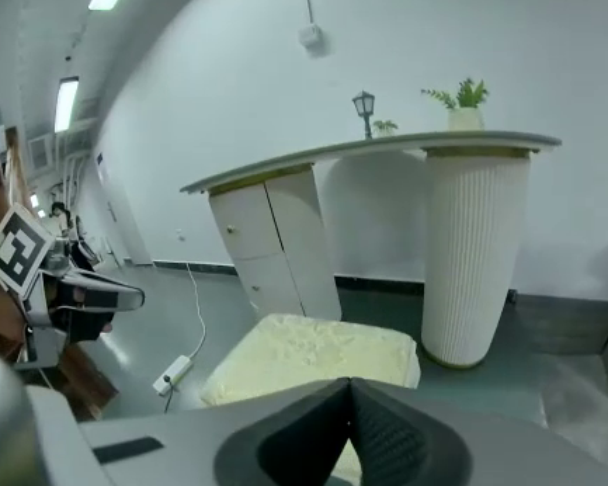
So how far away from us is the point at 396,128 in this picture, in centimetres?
62 centimetres.
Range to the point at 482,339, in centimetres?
50 centimetres, roughly.
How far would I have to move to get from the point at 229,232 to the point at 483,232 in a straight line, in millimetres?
About 753 millimetres apart.
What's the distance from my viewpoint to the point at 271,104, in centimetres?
Roughly 89 centimetres.
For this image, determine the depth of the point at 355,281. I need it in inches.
It's 46 inches away.
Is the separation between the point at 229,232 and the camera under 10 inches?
No
